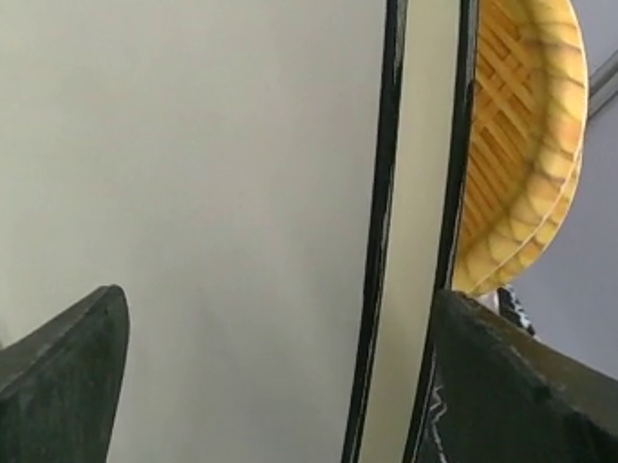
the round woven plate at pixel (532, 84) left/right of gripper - right
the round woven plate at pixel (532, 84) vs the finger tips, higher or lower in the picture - higher
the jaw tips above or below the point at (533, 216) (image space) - below
